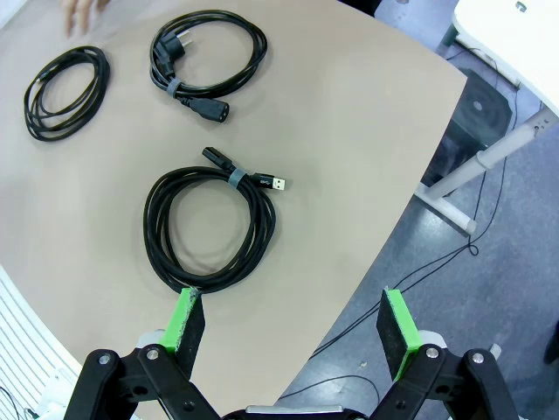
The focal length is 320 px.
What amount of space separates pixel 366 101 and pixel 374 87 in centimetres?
2.5

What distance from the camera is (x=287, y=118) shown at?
0.35 meters

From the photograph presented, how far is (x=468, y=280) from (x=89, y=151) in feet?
4.49

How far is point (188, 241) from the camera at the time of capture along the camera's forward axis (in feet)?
1.06

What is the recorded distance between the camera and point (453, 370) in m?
0.08

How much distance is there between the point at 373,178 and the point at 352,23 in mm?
231

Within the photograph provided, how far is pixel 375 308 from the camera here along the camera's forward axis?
116.6 cm

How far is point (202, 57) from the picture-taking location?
0.37m

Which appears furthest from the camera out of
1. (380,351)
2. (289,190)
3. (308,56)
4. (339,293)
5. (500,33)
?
(380,351)

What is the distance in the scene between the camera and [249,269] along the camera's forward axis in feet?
1.00

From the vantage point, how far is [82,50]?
369 mm

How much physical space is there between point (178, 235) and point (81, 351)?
0.637 ft

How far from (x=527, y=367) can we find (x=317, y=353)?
3.531ft

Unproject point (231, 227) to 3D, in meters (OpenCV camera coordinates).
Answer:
(-0.051, 0.011, 0.325)

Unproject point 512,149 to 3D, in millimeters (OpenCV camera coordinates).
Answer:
(593, -173, 640)

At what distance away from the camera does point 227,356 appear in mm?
300

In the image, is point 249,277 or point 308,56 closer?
point 249,277

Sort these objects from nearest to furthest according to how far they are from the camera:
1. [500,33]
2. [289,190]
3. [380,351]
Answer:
[289,190]
[500,33]
[380,351]

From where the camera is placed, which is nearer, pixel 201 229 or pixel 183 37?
pixel 201 229

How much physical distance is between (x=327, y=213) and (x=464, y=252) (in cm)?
113.5

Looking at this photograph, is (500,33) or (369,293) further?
(369,293)

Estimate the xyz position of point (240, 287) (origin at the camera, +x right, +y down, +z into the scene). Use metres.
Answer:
(-0.041, 0.072, 0.313)

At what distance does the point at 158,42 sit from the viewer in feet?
1.14
